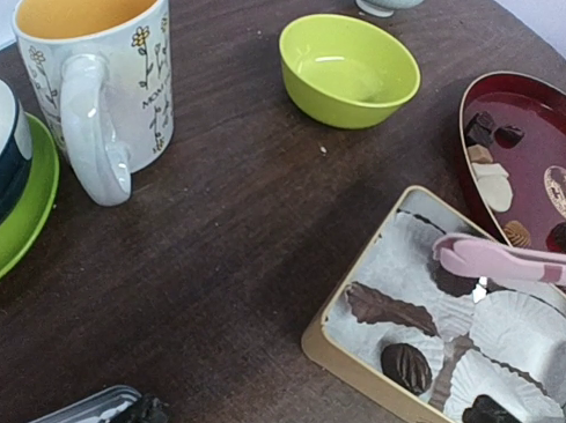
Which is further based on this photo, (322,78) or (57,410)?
(322,78)

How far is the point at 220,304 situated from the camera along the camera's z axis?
224 mm

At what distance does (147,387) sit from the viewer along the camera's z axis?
19.3cm

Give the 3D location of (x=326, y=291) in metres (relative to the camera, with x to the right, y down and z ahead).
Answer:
(0.027, 0.050, 0.239)

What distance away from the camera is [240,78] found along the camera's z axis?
0.320 meters

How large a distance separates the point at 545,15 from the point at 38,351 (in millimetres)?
810

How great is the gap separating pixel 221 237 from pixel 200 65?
16.7cm

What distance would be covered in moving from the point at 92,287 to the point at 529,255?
10.05 inches

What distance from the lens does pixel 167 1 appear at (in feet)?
0.574

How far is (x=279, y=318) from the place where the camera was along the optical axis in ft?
0.740

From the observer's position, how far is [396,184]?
0.949ft

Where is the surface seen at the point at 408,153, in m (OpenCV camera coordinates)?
(0.103, -0.049, 0.309)

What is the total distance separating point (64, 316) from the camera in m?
0.203

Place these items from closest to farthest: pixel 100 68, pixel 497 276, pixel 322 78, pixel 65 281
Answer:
pixel 100 68, pixel 497 276, pixel 65 281, pixel 322 78

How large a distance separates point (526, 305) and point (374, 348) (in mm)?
121

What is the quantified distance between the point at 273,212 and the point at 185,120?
0.102 meters

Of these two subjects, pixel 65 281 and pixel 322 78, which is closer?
pixel 65 281

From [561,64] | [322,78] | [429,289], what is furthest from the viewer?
[561,64]

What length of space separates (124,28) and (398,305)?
218mm

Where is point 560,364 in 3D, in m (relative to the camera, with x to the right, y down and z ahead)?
(0.206, 0.115, 0.223)

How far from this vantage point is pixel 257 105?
0.306 m

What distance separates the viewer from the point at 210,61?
32.5cm

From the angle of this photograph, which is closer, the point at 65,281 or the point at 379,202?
the point at 65,281
